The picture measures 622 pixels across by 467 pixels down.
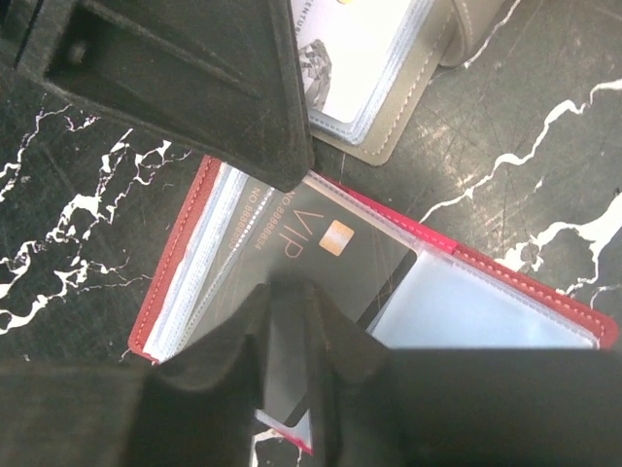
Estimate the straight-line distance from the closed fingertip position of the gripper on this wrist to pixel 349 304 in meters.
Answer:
0.029

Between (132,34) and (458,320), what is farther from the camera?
(458,320)

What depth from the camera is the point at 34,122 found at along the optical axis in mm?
190

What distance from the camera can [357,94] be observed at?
0.146m

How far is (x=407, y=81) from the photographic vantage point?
0.485 feet

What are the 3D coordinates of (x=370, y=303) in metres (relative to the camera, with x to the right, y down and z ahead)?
(0.021, 0.025, 0.151)

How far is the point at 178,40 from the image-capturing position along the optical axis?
0.101m

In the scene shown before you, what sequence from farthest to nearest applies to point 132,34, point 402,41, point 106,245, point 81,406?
point 106,245
point 402,41
point 132,34
point 81,406

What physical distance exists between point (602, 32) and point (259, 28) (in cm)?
11.4

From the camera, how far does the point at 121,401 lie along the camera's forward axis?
31 millimetres

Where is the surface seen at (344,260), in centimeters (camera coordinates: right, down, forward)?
(1.2, 1.0, 15.3)

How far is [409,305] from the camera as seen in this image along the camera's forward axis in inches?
5.80

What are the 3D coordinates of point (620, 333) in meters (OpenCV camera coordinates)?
(0.106, 0.034, 0.147)

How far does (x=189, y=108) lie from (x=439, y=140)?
89mm

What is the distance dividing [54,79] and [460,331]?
13.7 cm

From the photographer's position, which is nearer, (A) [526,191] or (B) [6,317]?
(A) [526,191]

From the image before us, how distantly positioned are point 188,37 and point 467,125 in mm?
99

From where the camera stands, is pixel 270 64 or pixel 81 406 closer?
pixel 81 406

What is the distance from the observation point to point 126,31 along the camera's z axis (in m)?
0.100

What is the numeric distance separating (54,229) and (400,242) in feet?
0.524

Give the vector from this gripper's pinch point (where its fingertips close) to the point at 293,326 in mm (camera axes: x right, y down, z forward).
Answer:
(8, 15, 8)

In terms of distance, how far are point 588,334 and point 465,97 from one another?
91 mm

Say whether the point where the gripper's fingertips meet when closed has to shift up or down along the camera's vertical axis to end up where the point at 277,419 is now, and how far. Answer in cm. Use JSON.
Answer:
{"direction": "down", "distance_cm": 5.2}

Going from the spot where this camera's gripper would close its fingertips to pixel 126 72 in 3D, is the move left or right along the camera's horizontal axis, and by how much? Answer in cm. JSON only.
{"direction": "left", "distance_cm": 3.3}

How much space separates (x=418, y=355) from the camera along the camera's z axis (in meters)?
0.035

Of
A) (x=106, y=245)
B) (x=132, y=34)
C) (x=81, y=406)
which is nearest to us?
(x=81, y=406)

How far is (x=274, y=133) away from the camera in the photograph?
4.85 inches
